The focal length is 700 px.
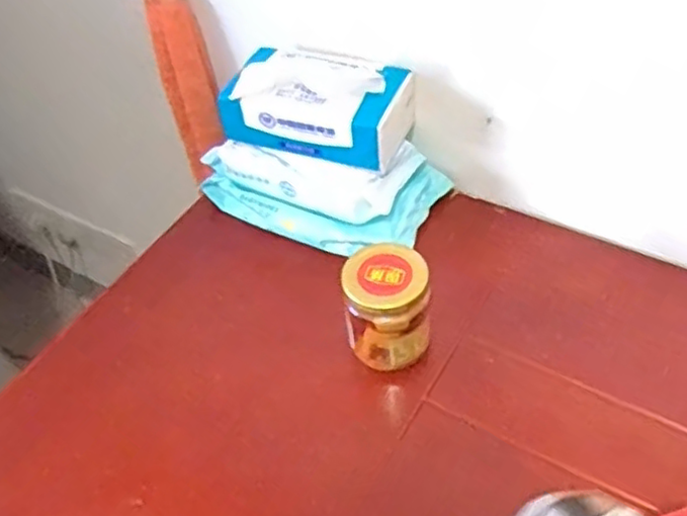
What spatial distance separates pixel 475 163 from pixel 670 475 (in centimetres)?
31.4

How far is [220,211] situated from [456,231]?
24.4cm

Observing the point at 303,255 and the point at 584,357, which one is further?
the point at 303,255

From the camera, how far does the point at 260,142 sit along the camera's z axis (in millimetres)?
660

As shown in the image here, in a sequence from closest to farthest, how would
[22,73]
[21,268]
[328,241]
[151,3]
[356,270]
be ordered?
[356,270] → [328,241] → [151,3] → [22,73] → [21,268]

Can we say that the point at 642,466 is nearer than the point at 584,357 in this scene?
Yes

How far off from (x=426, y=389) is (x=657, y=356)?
0.652ft

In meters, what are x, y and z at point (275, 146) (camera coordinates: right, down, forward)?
(-0.063, -0.105, 0.655)

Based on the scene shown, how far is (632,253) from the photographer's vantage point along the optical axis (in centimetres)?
67.2

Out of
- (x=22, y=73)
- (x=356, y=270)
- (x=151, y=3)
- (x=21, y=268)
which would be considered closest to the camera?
(x=356, y=270)

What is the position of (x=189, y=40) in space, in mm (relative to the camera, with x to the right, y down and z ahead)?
(-166, -234, 757)

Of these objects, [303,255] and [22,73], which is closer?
[303,255]

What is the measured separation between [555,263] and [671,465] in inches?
8.07

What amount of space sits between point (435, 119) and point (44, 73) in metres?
1.065

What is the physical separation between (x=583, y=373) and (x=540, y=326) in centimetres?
5.3

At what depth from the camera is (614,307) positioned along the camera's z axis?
61.8 centimetres

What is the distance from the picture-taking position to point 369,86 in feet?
2.010

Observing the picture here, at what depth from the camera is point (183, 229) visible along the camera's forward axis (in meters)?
0.712

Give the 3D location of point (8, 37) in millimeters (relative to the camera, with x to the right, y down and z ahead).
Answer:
(-628, -413, 1324)

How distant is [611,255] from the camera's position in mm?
670

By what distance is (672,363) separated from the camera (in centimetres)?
57.8

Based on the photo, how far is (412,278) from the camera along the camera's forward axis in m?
0.524

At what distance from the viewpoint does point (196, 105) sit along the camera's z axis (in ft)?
2.627
